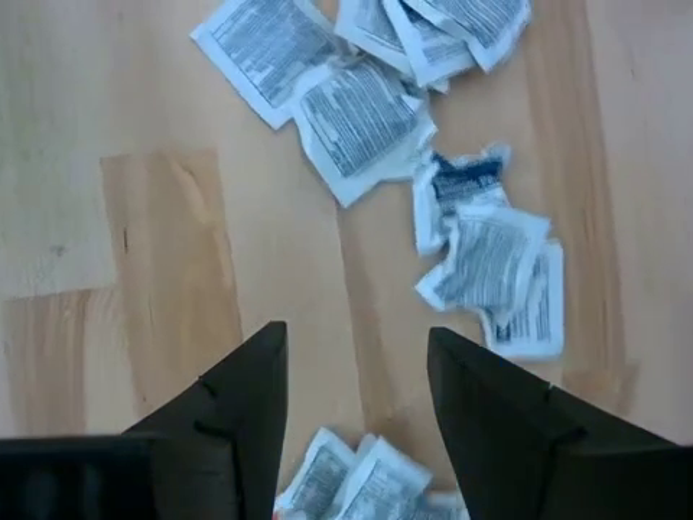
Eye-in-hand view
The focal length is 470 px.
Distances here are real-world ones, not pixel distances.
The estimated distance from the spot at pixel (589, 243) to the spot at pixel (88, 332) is 8.4 inches.
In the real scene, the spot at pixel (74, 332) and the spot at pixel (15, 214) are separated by 1.9 inches, point to point.
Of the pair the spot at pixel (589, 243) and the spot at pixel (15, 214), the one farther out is the spot at pixel (589, 243).
